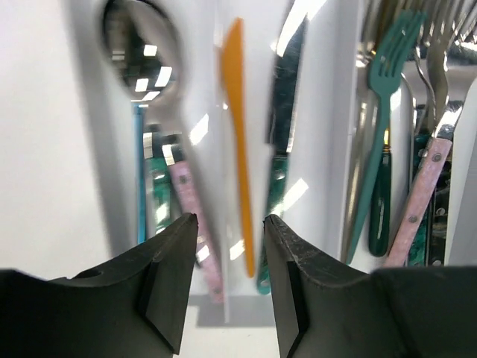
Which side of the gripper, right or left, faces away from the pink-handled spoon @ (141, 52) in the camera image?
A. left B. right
B
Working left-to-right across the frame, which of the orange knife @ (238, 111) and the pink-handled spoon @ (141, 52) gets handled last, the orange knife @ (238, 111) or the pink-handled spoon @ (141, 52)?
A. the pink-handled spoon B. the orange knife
B
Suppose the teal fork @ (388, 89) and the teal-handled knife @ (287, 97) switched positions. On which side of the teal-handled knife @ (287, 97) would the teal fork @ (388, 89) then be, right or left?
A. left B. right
A
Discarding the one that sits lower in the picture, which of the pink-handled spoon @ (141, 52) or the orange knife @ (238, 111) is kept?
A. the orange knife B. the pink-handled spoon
B
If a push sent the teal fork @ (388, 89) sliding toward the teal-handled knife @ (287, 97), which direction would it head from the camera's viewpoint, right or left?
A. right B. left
B
